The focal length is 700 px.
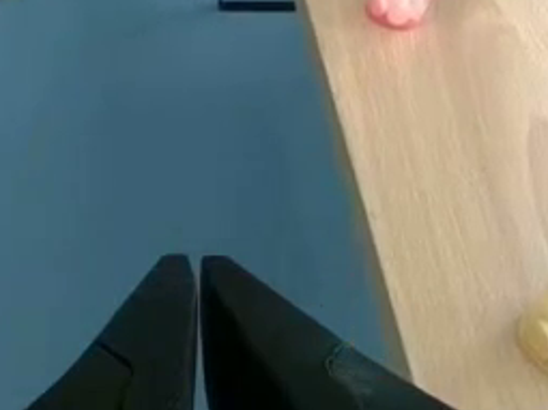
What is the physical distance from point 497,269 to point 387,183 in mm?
41

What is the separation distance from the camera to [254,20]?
20.16 inches

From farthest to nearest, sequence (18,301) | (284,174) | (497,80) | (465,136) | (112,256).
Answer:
(284,174)
(112,256)
(18,301)
(497,80)
(465,136)

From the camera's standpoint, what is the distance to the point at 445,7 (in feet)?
0.98

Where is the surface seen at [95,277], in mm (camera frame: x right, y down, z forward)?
(-94, 38, 358)

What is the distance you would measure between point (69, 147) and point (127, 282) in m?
0.10

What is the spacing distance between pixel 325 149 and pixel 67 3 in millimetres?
223

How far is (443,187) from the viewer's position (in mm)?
236

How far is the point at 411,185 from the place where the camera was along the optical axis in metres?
0.23

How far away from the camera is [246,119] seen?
447 millimetres

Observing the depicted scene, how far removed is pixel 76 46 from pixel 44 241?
6.57 inches

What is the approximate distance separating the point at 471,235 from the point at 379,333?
0.15 m

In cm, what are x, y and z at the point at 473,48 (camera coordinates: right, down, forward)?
(7.5, -6.1, 28.4)

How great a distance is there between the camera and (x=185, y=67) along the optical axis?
1.542 ft

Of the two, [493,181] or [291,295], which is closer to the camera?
[493,181]

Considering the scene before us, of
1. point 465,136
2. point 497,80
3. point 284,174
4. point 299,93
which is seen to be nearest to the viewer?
point 465,136

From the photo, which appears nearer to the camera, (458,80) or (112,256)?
(458,80)

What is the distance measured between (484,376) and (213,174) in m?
0.24

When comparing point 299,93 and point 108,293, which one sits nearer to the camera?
point 108,293

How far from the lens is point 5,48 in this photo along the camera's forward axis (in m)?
0.46

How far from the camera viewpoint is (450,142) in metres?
0.25

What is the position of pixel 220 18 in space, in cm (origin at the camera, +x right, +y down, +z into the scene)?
(-4.0, -13.7, 50.9)

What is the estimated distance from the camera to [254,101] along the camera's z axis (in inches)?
18.04
